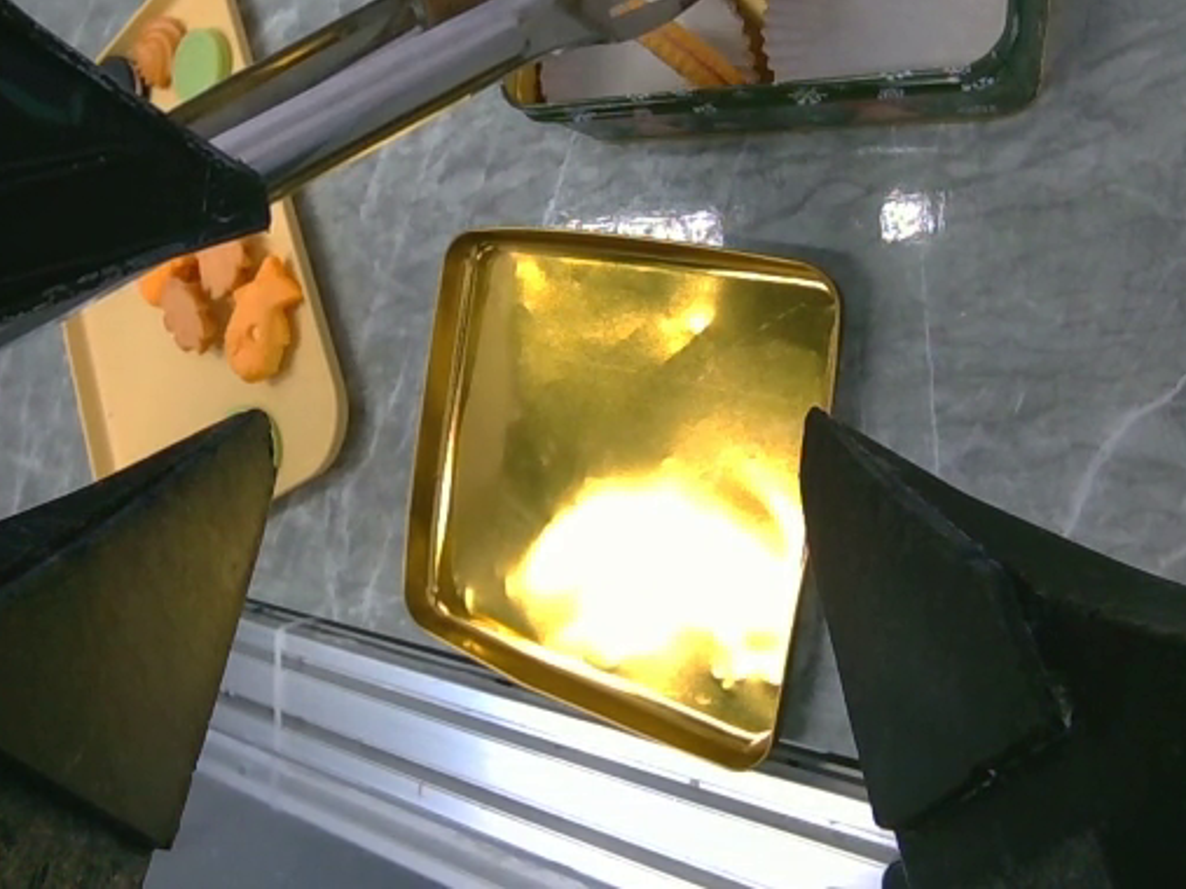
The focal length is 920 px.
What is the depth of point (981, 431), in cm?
28.4
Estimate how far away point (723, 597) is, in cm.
32.9
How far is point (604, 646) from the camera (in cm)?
35.7
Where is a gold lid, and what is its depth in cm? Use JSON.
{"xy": [628, 469], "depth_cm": 35.4}
